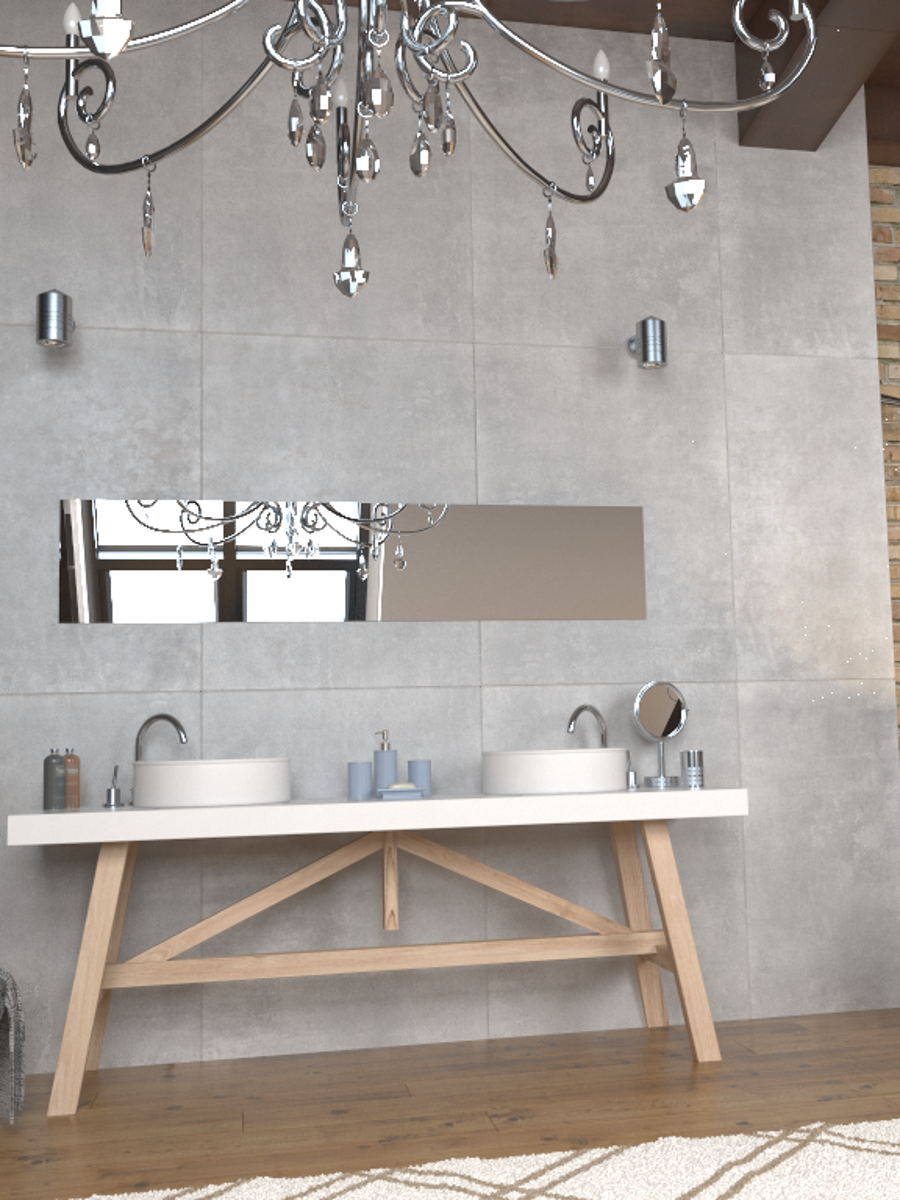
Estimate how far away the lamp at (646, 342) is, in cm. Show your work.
Endpoints: (646, 317), (646, 368)
Real size ~ 17.1 cm
Size in pixels = 368 - 317 = 51 px
Focal length ~ 1390 px
Distance from the camera = focal length * real size / size in pixels = 1390 * 17.1 / 51 = 466.1 cm
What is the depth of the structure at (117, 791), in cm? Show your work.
Endpoints: (183, 725), (103, 805)
Real size ~ 33.1 cm
Size in pixels = sqrt((183 - 103)**2 + (805 - 725)**2) = 113 px
Distance from the camera = focal length * real size / size in pixels = 1390 * 33.1 / 113 = 407.2 cm
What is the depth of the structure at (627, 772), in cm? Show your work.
Endpoints: (586, 703), (614, 790)
Real size ~ 28.9 cm
Size in pixels = sqrt((614 - 586)**2 + (790 - 703)**2) = 91 px
Distance from the camera = focal length * real size / size in pixels = 1390 * 28.9 / 91 = 441.4 cm
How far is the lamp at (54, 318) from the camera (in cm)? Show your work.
Endpoints: (54, 289), (53, 346)
Real size ~ 17.2 cm
Size in pixels = sqrt((54 - 53)**2 + (346 - 289)**2) = 57 px
Distance from the camera = focal length * real size / size in pixels = 1390 * 17.2 / 57 = 419.4 cm
